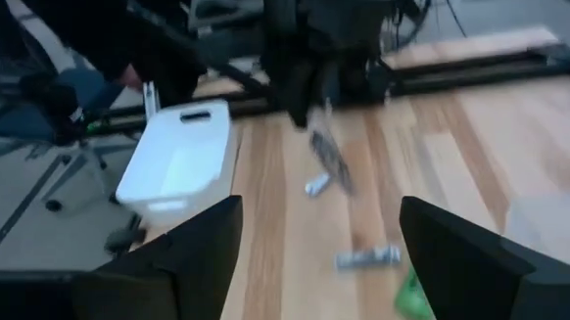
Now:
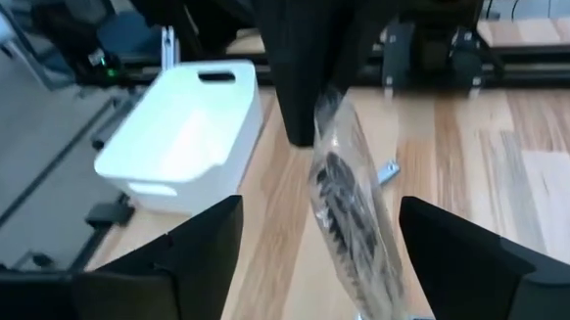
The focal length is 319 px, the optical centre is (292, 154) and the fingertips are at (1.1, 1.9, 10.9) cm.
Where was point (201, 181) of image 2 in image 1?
[204, 191]
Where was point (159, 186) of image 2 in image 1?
[171, 202]
